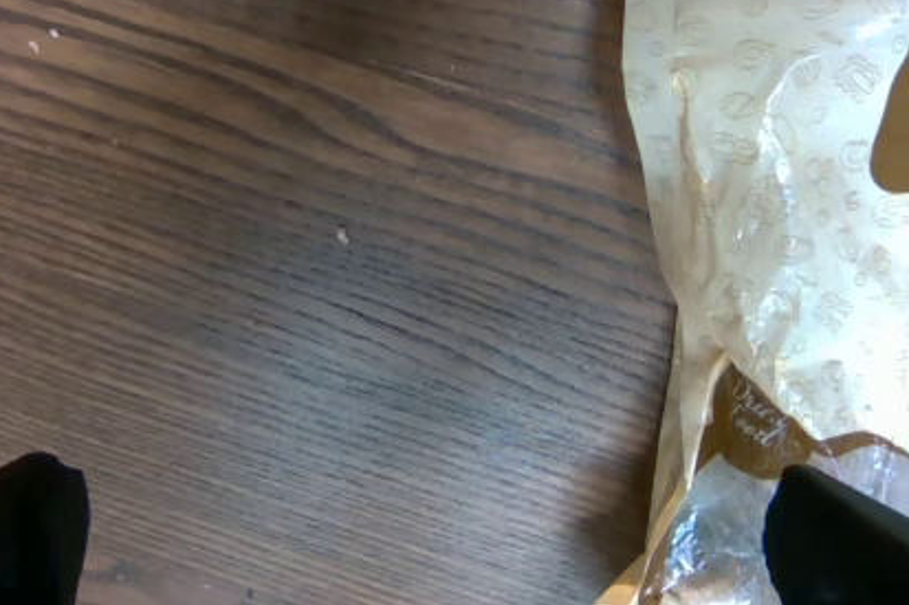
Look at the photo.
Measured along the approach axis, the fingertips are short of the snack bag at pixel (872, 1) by 1.8 inches.
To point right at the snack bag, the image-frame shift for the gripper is up.
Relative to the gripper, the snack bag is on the right.
